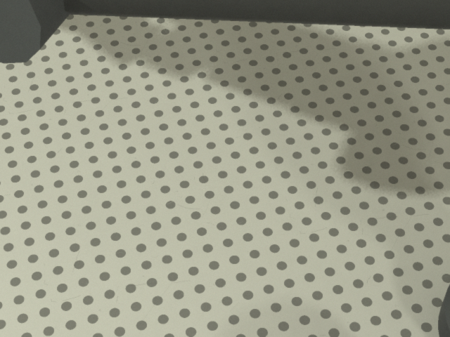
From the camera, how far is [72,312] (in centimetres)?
66.8

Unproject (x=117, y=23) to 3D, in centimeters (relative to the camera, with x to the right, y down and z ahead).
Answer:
(-10.4, -14.0, 86.3)

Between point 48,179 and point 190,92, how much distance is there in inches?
6.01

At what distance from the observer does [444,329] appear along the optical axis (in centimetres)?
63.2

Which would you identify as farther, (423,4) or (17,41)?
(17,41)

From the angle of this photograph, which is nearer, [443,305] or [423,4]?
[423,4]

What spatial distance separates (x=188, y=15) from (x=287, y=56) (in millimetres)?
403

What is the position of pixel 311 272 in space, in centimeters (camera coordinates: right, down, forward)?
(6.6, 8.0, 68.7)

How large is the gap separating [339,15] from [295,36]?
0.440 metres

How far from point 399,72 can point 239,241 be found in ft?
0.774

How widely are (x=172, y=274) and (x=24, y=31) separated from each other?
0.294m

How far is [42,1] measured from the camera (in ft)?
1.412

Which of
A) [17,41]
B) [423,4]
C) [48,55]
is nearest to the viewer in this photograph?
[423,4]

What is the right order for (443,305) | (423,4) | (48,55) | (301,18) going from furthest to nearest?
(48,55), (443,305), (301,18), (423,4)

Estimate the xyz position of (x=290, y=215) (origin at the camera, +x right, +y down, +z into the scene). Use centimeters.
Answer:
(5.3, 3.8, 72.0)

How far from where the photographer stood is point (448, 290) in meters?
0.639

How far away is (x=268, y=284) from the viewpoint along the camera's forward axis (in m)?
0.680

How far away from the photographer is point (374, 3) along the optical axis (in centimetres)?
40.0

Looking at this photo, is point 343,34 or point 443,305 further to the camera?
point 343,34

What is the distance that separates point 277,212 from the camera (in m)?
0.722

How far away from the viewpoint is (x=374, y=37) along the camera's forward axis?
846mm

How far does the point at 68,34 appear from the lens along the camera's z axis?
85.5 cm

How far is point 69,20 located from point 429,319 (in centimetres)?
44.6
